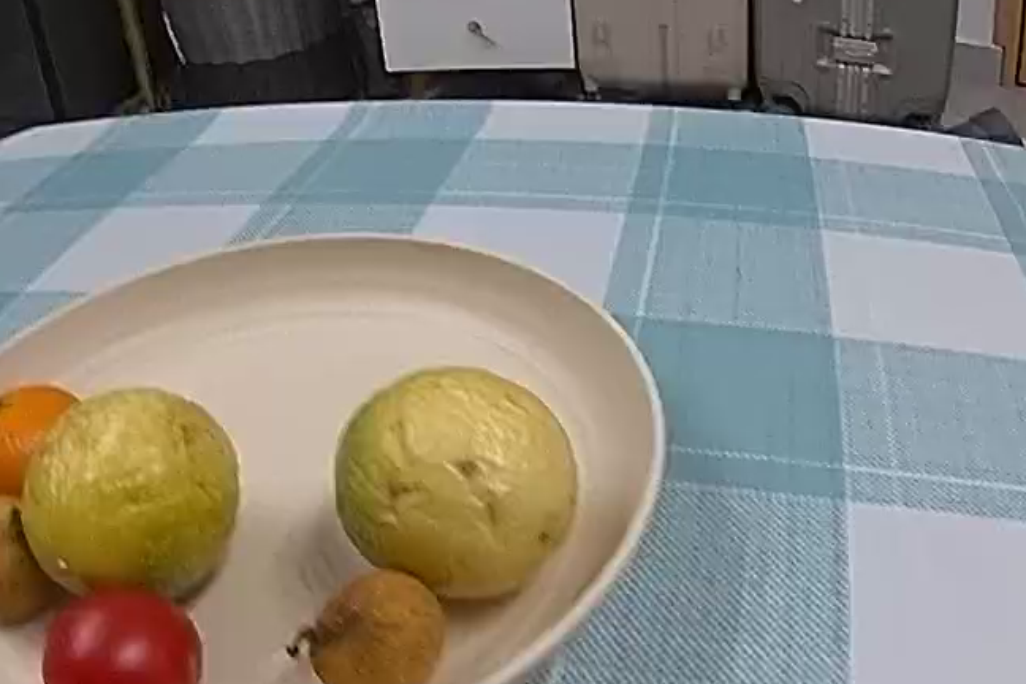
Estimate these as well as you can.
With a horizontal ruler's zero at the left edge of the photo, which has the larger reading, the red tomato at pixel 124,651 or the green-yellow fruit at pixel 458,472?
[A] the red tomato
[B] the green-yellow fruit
[B]
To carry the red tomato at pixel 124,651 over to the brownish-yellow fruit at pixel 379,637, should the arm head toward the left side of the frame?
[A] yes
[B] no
[B]
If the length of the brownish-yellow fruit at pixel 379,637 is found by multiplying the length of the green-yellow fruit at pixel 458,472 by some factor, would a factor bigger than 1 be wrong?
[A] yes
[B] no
[A]
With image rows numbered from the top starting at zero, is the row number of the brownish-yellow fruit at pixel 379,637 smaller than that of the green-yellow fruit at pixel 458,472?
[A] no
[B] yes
[A]
